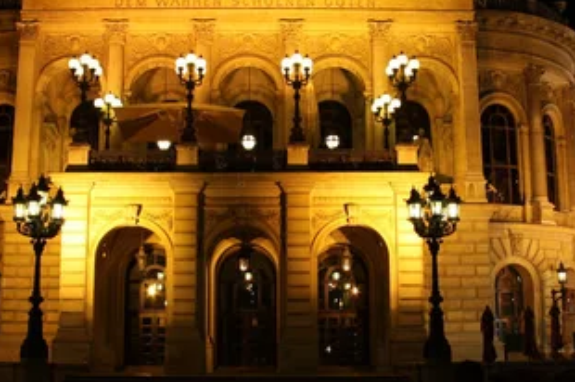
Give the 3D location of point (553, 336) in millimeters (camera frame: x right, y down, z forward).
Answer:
(9481, 5186, 34135)

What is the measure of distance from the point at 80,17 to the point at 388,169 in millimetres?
14647

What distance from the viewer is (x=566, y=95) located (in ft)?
151

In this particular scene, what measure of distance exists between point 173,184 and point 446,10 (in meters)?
14.0

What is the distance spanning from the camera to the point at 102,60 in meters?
39.1

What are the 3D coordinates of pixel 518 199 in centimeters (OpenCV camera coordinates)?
(1033, 37, 4286)

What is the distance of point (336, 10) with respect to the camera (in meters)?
39.2

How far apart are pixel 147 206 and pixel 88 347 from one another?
17.8 feet

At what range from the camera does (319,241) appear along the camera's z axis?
3406 centimetres

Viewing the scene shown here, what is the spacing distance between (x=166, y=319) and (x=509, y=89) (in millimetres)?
18464

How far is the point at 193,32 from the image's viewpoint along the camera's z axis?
38912 mm

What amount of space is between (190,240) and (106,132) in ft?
20.3

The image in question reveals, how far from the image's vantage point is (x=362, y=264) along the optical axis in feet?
128

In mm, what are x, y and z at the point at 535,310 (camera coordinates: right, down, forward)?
(10650, 5145, 41220)

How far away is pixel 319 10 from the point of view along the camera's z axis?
39.1 m

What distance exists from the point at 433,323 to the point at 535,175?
18.9m

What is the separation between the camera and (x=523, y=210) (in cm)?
4192

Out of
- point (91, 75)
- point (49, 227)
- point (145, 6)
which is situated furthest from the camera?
point (145, 6)

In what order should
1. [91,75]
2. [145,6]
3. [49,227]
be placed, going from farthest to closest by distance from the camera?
[145,6] > [91,75] > [49,227]

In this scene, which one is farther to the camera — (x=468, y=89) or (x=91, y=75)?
(x=468, y=89)

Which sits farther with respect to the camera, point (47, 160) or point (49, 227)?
point (47, 160)

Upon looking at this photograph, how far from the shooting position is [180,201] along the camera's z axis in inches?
1334
